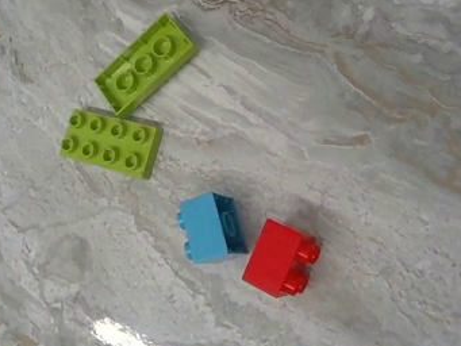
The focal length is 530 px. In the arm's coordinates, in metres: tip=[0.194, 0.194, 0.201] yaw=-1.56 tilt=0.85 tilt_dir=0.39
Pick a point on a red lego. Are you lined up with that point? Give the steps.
Red lego: at (284, 249)
Spot straight below the gripper: (361, 291)
Error right in the picture ≈ -0.029 m
Error up in the picture ≈ 0.020 m
Picture right, in the arm's axes = (cos(yaw), sin(yaw)) = (cos(-1.56), sin(-1.56)) = (0.011, -1.000)
Picture up, in the arm's axes = (-sin(yaw), cos(yaw)) = (1.000, 0.011)
Move = error right * picture right + error up * picture up = -0.029 * (0.011, -1.000) + 0.020 * (1.000, 0.011) = (0.020, 0.029) m
Goal = tip + move = (0.194, 0.194) + (0.020, 0.029) = (0.214, 0.223) m
Length of the move = sqrt(0.020^2 + 0.029^2) = 0.035 m
Lined up (within 0.02 m)? 0.035 >= 0.02, so no
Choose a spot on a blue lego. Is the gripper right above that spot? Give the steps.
Blue lego: at (208, 215)
Spot straight below the gripper: (361, 291)
Error right in the picture ≈ -0.066 m
Error up in the picture ≈ 0.038 m
Picture right, in the arm's axes = (cos(yaw), sin(yaw)) = (cos(-1.56), sin(-1.56)) = (0.011, -1.000)
Picture up, in the arm's axes = (-sin(yaw), cos(yaw)) = (1.000, 0.011)
Move = error right * picture right + error up * picture up = -0.066 * (0.011, -1.000) + 0.038 * (1.000, 0.011) = (0.037, 0.066) m
Goal = tip + move = (0.194, 0.194) + (0.037, 0.066) = (0.231, 0.260) m
Length of the move = sqrt(0.037^2 + 0.066^2) = 0.076 m
Lined up (within 0.02 m)? 0.076 >= 0.02, so no
